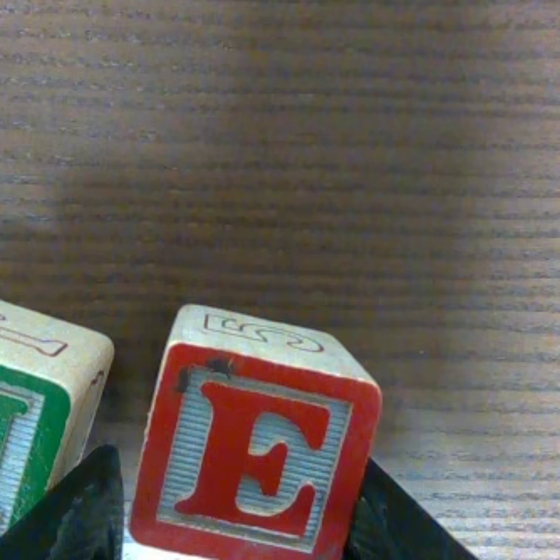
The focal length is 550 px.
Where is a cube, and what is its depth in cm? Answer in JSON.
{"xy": [269, 396], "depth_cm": 7.4}
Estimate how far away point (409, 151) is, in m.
0.098
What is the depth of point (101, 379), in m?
0.094
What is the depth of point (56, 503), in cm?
7.4
